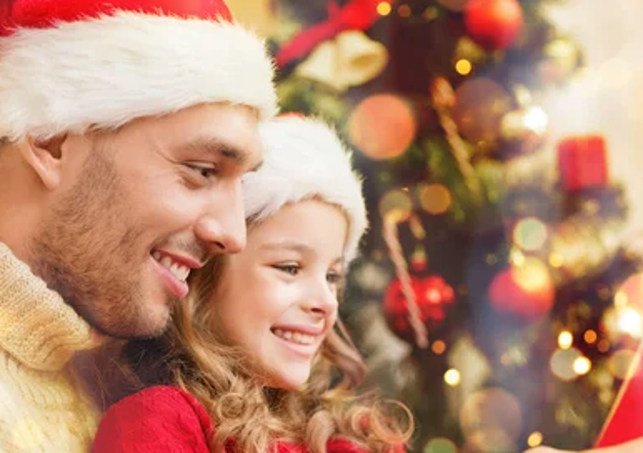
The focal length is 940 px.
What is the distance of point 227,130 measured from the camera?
87cm

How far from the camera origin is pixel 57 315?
824mm

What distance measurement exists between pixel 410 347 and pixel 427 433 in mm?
105

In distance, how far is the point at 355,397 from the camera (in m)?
1.07

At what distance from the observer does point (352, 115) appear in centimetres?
110

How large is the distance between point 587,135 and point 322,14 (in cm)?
35

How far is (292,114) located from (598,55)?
445 millimetres

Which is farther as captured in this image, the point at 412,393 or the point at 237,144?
the point at 412,393

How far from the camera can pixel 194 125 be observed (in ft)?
2.81

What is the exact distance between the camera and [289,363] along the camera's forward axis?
940mm

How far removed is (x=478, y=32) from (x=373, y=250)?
0.28m

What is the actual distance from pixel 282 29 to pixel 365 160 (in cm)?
17

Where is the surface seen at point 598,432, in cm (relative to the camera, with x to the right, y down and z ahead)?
(31, 23, 106)

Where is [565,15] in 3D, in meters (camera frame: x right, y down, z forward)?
(0.31, -0.27, 1.21)

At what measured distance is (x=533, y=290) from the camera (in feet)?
3.78

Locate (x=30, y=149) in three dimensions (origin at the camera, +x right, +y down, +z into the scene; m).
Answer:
(-0.26, -0.07, 0.84)

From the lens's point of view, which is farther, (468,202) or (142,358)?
(468,202)

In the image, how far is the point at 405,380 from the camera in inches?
44.8

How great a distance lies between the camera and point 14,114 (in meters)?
0.84

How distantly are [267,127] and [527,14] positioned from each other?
1.27ft

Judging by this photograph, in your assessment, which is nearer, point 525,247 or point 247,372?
point 247,372
